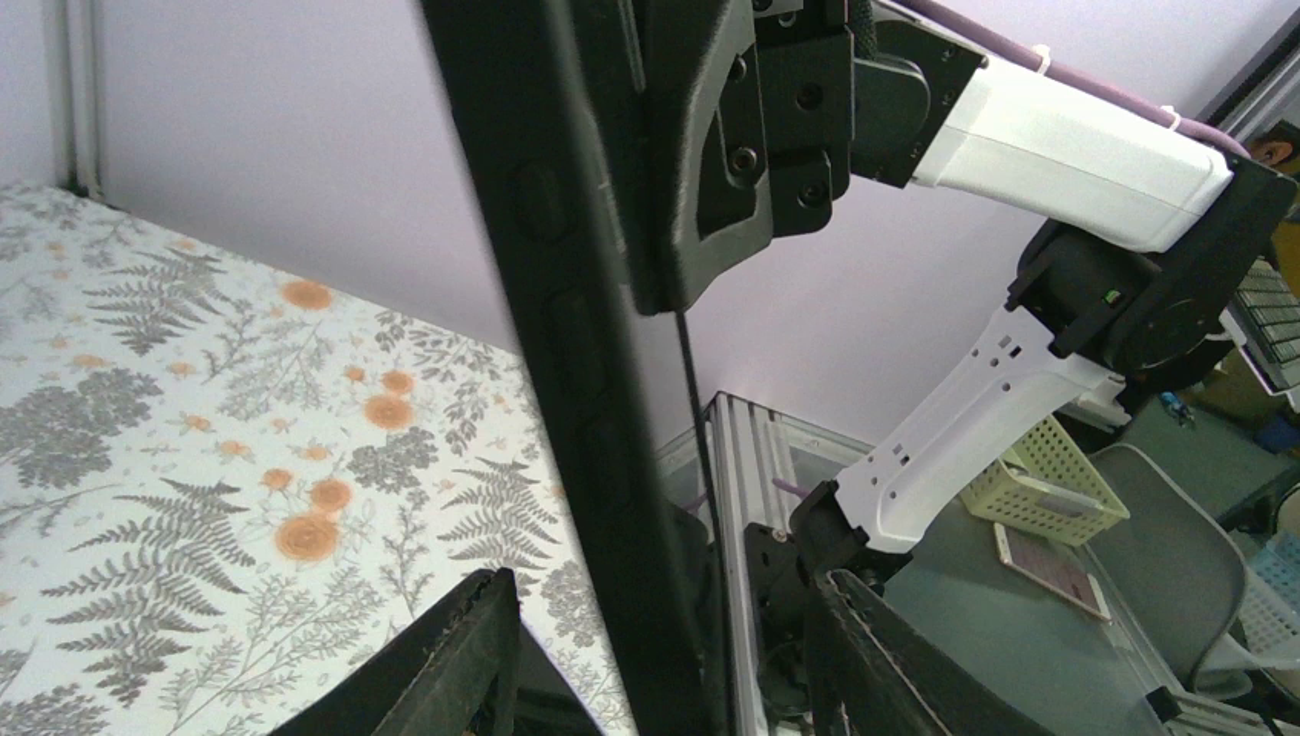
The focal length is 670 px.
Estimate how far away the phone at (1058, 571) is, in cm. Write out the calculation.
Physical size ≈ 16.0 cm
Edges: (995, 536), (1104, 598)
Size in pixels = √((1104 − 995)² + (598 − 536)²) = 125 px
Depth = focal length × physical size / size in pixels = 670 × 16.0 / 125 = 85.8 cm
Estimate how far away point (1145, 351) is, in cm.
37.0
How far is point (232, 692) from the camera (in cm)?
38.3
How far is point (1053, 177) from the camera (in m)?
0.305
